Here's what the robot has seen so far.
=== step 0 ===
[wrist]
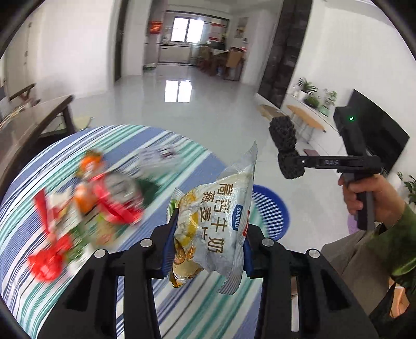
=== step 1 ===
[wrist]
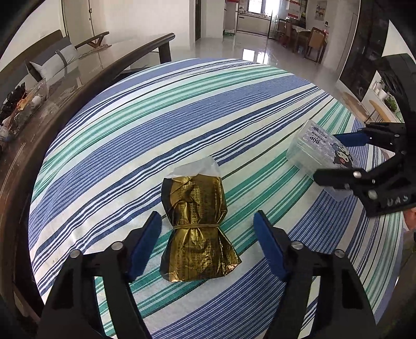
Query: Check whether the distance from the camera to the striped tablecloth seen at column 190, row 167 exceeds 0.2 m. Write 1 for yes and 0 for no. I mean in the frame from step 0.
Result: 1
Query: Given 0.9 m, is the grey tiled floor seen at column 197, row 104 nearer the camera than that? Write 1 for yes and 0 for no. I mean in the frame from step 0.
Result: 0
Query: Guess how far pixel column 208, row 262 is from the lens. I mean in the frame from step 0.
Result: Roughly 0.079 m from the viewpoint.
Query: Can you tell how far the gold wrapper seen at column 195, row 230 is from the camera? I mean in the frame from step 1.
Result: 0.097 m from the camera.
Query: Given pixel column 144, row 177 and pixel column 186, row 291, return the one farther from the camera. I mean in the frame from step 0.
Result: Pixel column 144, row 177 is the farther one.
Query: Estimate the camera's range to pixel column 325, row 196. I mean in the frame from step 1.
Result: It's 0.138 m away.
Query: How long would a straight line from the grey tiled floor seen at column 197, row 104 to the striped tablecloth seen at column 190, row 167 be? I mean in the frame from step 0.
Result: My estimate is 1.811 m.
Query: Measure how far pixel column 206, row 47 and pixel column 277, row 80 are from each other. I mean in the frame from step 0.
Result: Around 2.648 m.
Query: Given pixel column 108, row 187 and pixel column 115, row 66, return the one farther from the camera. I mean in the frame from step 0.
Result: The more distant is pixel column 115, row 66.
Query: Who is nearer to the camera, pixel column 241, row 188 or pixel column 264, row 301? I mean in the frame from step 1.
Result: Pixel column 264, row 301 is closest.
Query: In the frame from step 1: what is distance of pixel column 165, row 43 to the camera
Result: 0.550 m, roughly.
